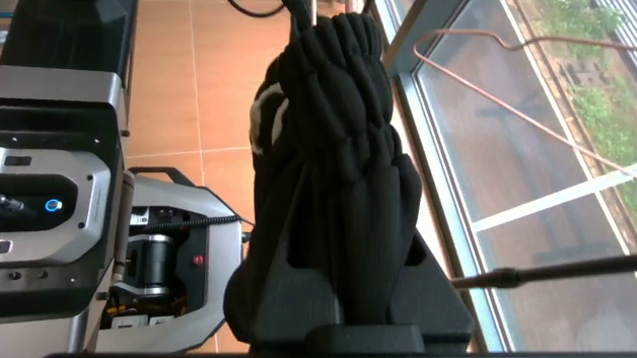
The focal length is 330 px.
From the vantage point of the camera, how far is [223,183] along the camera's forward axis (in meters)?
1.36

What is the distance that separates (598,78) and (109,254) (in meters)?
1.15

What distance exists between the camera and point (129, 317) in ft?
3.04

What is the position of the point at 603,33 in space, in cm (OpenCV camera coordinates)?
(72.1, -36.8, 82.6)

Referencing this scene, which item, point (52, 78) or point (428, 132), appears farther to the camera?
point (428, 132)

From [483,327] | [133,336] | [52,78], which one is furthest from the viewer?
[483,327]

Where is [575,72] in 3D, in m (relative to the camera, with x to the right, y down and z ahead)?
(0.718, -0.297, 0.909)

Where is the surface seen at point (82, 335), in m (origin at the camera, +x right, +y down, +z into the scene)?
(-0.254, 0.168, 0.348)

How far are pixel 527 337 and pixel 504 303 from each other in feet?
0.43

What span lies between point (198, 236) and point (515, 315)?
119.5cm

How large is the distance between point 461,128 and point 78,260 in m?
1.43

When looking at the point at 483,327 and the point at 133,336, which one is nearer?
the point at 133,336

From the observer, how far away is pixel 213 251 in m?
1.00

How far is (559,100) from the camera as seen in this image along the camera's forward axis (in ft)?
3.17

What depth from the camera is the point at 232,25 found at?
1662 mm

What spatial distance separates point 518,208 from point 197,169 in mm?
1251

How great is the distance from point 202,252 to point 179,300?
15.9cm

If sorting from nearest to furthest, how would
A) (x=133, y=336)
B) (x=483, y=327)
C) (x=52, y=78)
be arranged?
(x=52, y=78) < (x=133, y=336) < (x=483, y=327)

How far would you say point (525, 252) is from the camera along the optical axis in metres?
1.17

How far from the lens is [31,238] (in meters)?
0.37

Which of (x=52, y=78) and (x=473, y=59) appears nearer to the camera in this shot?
(x=52, y=78)

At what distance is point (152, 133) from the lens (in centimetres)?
138.0

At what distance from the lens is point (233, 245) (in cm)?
101.4
